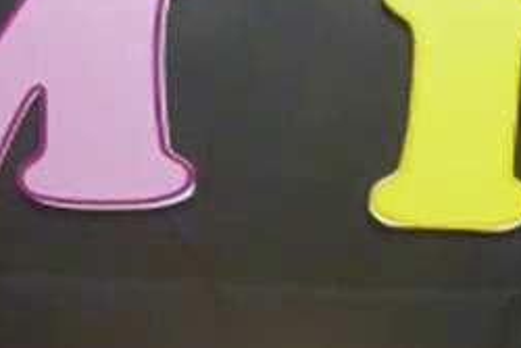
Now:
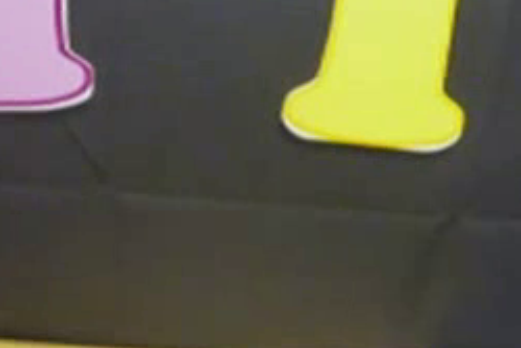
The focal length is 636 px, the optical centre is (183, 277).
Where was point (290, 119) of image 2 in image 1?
[376, 209]
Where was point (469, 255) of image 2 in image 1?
out of view
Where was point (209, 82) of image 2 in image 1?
[300, 176]
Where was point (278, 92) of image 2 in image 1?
[364, 184]
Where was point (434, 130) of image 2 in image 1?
[507, 210]
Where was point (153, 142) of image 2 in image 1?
[254, 235]
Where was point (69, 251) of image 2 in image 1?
[175, 339]
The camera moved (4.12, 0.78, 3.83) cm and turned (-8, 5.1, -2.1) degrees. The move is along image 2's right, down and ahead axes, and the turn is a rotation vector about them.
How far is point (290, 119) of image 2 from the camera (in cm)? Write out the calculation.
Same point in image 1: (376, 209)
Lens distortion: too large to triangulate
Depth by eye ≈ 50.2 cm
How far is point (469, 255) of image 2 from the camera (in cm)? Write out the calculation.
Same point in image 1: out of view, so can't triangulate
Depth by eye ≈ 57.5 cm
